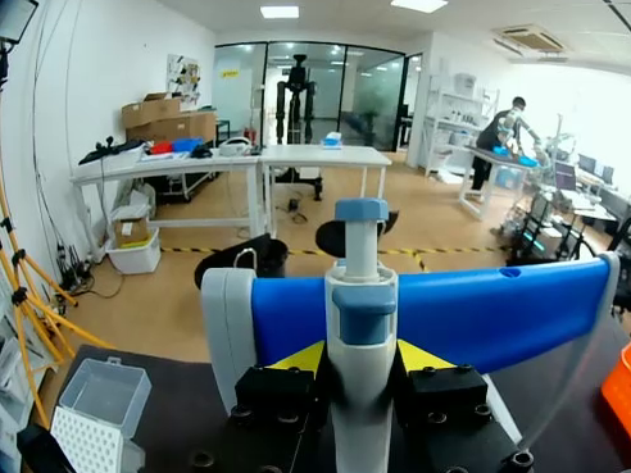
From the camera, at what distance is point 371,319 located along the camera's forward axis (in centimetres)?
8.3

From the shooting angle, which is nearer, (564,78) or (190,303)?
(190,303)

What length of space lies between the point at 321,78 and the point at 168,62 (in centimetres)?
308.8

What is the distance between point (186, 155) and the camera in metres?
1.552

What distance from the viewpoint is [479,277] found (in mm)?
120

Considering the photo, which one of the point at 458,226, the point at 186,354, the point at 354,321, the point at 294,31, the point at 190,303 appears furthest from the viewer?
the point at 294,31

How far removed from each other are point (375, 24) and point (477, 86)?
83.34 inches

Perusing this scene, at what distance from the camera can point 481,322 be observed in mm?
119

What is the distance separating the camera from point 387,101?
16.728 feet

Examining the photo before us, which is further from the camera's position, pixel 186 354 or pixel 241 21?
pixel 241 21

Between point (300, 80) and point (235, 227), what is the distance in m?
1.629

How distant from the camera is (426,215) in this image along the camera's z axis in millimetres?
2689

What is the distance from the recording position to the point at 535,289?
11.8cm

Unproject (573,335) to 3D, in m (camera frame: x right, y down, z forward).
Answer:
(0.201, 0.080, 0.132)

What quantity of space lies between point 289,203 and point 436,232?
59.04 inches

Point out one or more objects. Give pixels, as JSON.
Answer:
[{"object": "tip box", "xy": [96, 427]}]

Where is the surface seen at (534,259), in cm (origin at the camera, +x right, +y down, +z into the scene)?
(191.6, 20.2, 183.8)

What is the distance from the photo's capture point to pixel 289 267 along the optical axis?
1.890 metres
